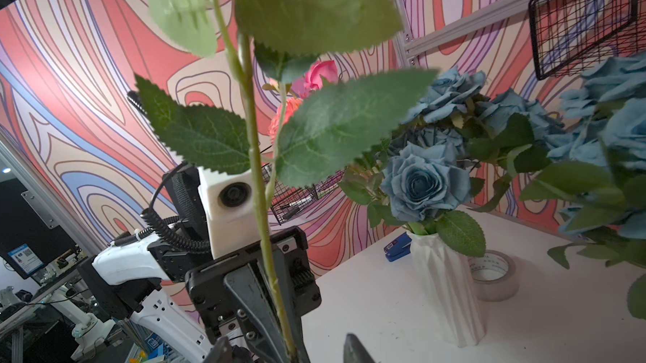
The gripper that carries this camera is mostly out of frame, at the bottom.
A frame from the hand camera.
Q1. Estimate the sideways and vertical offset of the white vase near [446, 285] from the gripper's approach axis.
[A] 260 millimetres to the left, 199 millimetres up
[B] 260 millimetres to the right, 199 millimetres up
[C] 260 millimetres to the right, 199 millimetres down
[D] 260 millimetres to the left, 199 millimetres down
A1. C

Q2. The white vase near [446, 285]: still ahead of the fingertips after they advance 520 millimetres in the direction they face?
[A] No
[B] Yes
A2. A

